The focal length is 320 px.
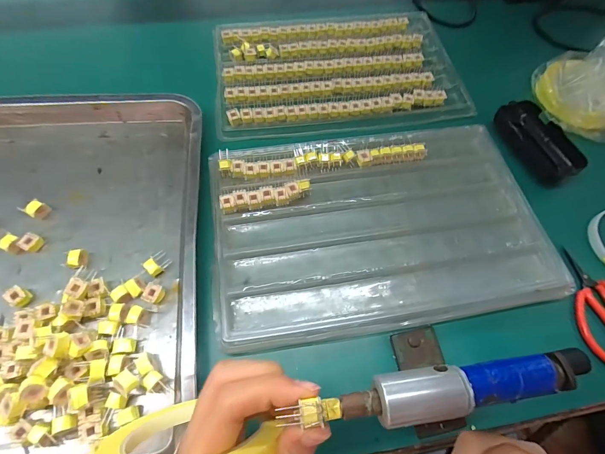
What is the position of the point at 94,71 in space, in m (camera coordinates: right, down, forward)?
(-0.371, -0.276, 0.569)

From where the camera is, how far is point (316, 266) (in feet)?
1.001

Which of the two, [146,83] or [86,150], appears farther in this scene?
[146,83]

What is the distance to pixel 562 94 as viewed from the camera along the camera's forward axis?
0.391m

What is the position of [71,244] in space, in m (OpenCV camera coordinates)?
(-0.231, 0.018, 0.320)

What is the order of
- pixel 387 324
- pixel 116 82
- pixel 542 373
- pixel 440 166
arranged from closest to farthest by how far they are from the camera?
1. pixel 542 373
2. pixel 387 324
3. pixel 440 166
4. pixel 116 82

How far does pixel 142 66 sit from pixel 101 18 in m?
0.088

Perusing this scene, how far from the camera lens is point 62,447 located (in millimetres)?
248

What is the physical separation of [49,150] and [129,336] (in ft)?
0.793

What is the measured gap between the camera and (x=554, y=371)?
0.167 m

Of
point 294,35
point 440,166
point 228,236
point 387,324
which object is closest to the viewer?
point 387,324

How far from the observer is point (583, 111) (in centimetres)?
37.3

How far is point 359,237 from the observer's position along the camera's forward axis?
12.76 inches

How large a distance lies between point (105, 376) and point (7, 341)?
0.094 m

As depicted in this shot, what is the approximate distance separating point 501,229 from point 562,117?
0.190 m

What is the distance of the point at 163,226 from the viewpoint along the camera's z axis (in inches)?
13.09

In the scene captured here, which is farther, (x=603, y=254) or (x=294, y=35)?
(x=294, y=35)

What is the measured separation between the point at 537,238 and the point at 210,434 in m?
0.337

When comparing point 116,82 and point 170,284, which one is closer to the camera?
point 170,284

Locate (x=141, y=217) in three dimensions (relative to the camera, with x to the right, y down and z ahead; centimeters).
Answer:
(-17.0, -1.0, 33.7)

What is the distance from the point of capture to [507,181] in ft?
1.142

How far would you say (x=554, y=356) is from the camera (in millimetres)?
174

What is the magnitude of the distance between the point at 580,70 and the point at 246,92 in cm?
41.8
